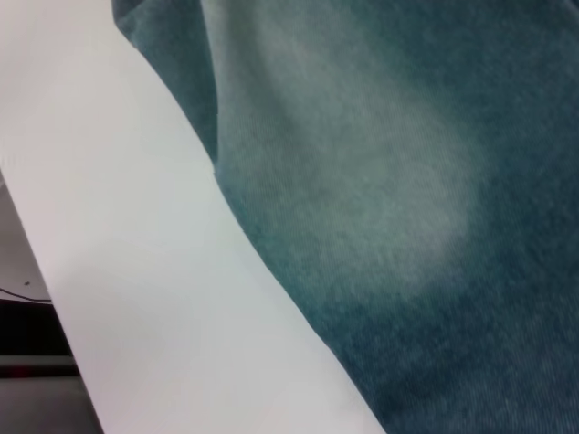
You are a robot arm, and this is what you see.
| pixel (203, 288) depth | 25.8 cm |
| depth of pixel (11, 38) | 35.8 cm |
| pixel (85, 117) z distance from camera | 31.5 cm |
| 3D distance between pixel (203, 288) and pixel (108, 149) | 10.1 cm |
| spatial distance pixel (85, 117) to pixel (132, 292) | 10.9 cm |
